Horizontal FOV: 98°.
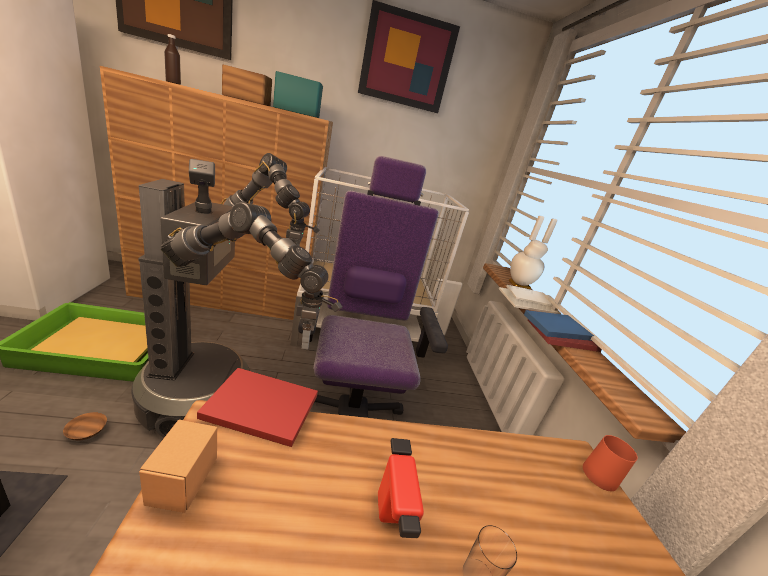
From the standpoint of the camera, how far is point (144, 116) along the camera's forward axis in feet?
7.107

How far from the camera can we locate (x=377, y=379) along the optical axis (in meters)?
1.612

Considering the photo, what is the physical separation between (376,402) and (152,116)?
2378mm

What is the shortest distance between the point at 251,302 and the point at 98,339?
3.274 ft

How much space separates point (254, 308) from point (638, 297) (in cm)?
260.0

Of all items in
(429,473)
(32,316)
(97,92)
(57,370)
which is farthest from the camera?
(97,92)

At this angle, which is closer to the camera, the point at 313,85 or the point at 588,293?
the point at 588,293

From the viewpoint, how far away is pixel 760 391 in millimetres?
957

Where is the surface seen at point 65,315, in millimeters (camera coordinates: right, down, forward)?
(-2124, 183, 2223)

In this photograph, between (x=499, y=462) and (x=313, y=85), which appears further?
(x=313, y=85)

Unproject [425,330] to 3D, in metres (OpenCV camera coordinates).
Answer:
(0.227, 0.233, 1.825)

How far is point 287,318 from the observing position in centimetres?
288.3

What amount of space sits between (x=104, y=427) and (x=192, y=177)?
4.433ft

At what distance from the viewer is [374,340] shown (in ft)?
6.028

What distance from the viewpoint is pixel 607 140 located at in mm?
1816

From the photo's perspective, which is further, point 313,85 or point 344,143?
point 344,143

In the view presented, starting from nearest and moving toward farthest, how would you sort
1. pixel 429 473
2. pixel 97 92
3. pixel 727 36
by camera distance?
1. pixel 429 473
2. pixel 727 36
3. pixel 97 92

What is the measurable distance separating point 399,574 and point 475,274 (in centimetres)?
251.2

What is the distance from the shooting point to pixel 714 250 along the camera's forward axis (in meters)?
1.211

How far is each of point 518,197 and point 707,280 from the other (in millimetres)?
1562

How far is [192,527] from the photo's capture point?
752 millimetres

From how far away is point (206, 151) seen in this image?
89.74 inches

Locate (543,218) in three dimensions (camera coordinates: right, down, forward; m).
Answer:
(0.982, -0.428, 2.053)
